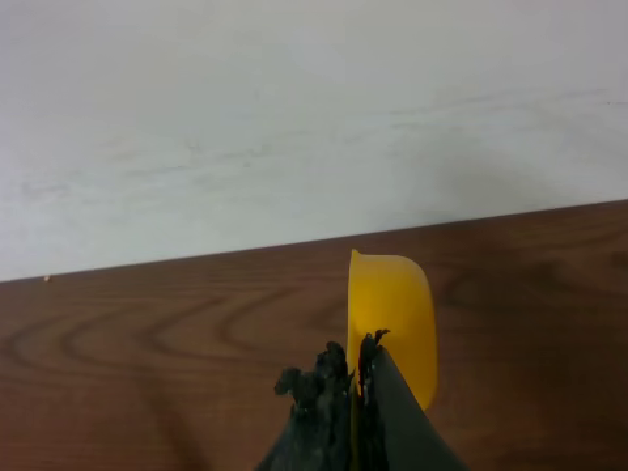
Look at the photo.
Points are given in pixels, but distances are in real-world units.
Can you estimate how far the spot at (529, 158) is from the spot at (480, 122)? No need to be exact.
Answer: ~0.07m
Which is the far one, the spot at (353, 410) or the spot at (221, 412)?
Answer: The spot at (221, 412)
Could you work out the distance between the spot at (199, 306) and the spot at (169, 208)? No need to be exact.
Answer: ~0.12m
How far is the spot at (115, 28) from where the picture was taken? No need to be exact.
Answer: ~0.33m
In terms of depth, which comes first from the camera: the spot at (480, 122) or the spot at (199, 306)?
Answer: The spot at (480, 122)
